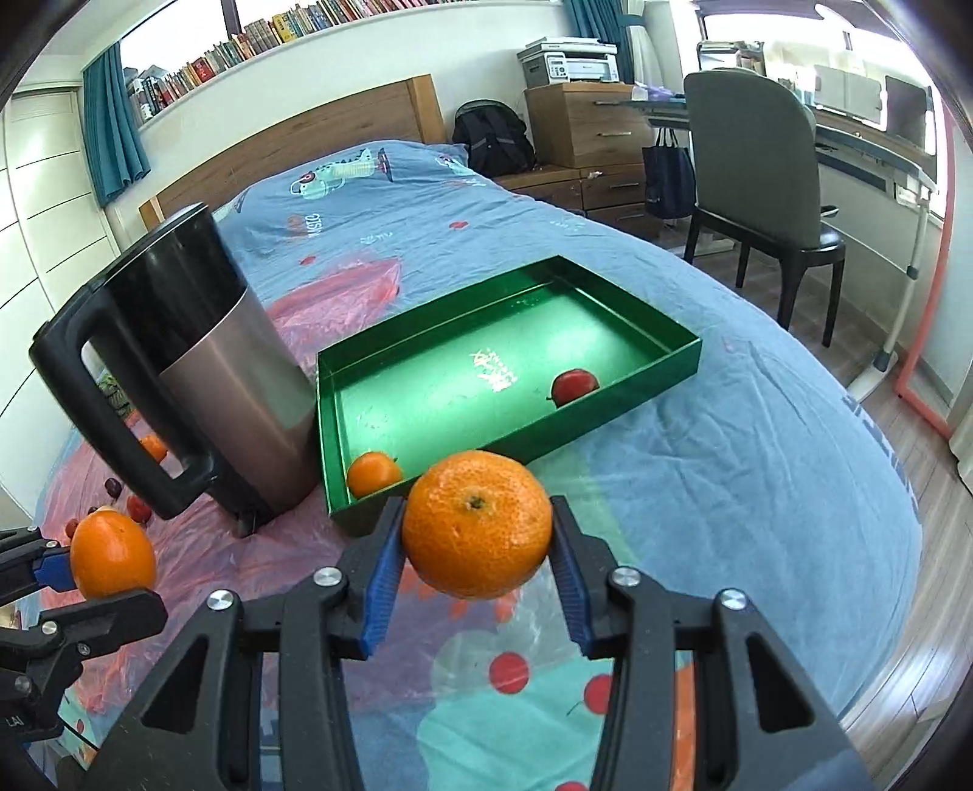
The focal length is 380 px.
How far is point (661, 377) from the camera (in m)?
0.254
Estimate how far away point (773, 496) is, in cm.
17.1
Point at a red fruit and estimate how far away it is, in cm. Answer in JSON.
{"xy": [573, 384], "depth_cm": 25.0}
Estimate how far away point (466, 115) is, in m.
1.328
